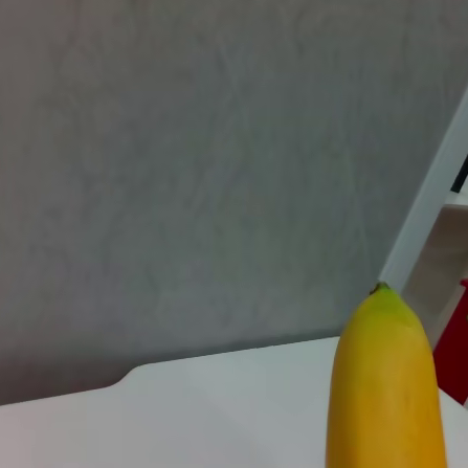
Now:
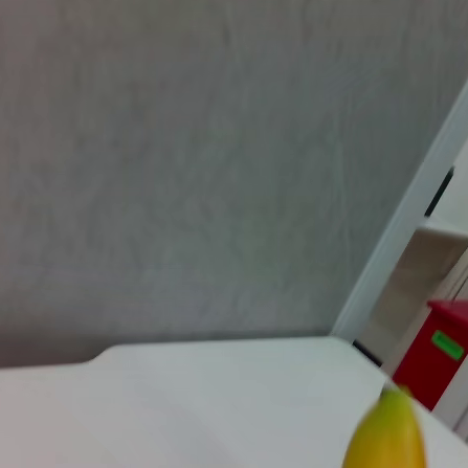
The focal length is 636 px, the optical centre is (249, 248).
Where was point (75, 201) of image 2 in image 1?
[86, 234]
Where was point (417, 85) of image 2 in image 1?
[421, 80]
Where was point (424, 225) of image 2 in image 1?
[452, 202]
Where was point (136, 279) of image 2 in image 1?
[154, 299]
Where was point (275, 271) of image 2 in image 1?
[293, 277]
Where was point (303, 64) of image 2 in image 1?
[300, 76]
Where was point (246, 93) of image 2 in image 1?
[245, 111]
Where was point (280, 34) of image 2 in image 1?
[273, 50]
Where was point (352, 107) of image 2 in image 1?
[355, 110]
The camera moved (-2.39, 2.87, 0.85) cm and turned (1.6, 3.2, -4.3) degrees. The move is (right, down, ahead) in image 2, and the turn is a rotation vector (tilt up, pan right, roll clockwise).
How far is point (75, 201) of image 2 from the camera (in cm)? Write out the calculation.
Match in image 1: (86, 234)
Lens distortion: small
Corrected for the turn = (86, 234) rotated by (-1.6, -3.2, 4.3) degrees = (49, 238)
Shift in y = 238 - 201 = 37 px
Pixels from centre = 238 - 248 = -10 px
Depth = (focal length * move down - pixels from centre * move ahead) / shift = (636 * 2.87 - (-10) * 0.85) / 37 = (1825.32 - (-8.5)) / 37 = 1833.82 / 37 = 49.6 cm
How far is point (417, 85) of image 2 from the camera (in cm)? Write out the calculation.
Match in image 1: (421, 80)
Lens distortion: small
Corrected for the turn = (421, 80) rotated by (-1.6, -3.2, 4.3) degrees = (394, 113)
Shift in y = 113 - 85 = 28 px
Pixels from centre = 113 - 248 = -135 px
Depth = (focal length * move down - pixels from centre * move ahead) / shift = (636 * 2.87 - (-135) * 0.85) / 28 = (1825.32 - (-114.75)) / 28 = 1940.07 / 28 = 69.3 cm
